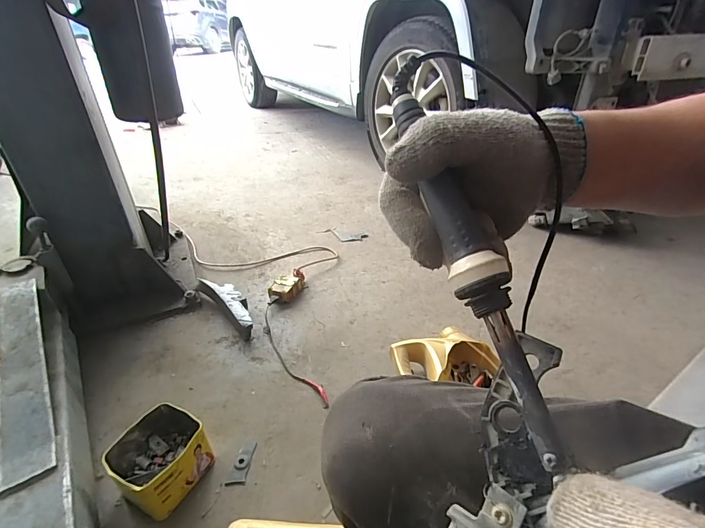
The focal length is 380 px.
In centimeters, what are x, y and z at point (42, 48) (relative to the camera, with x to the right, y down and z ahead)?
(-65.0, -45.2, 79.1)

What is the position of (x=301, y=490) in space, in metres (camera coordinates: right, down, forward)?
(-0.086, 0.385, 0.641)

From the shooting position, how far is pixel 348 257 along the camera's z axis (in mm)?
1275

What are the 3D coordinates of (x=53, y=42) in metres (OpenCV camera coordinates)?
(-0.636, -0.471, 0.805)

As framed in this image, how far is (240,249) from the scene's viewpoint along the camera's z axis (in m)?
1.369

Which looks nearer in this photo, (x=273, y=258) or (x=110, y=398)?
(x=110, y=398)

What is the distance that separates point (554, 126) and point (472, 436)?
0.660 ft

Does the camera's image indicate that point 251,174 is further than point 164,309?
Yes

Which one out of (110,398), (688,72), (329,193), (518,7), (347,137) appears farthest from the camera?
(347,137)

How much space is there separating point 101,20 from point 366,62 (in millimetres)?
1153

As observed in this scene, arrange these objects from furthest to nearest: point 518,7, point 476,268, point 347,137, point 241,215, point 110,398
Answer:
point 347,137 → point 241,215 → point 518,7 → point 110,398 → point 476,268

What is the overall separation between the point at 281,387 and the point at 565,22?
144.0 cm

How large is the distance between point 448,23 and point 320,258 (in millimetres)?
969

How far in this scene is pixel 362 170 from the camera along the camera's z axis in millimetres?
2063

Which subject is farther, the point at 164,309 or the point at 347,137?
the point at 347,137

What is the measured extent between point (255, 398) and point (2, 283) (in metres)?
0.638

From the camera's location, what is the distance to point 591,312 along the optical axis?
1.002m

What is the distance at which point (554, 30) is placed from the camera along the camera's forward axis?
1.262m

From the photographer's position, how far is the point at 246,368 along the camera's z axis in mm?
874

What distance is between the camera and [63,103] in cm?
85.0

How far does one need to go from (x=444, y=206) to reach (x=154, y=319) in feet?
3.397

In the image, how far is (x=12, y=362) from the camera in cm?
68.8

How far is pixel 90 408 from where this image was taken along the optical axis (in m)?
0.800
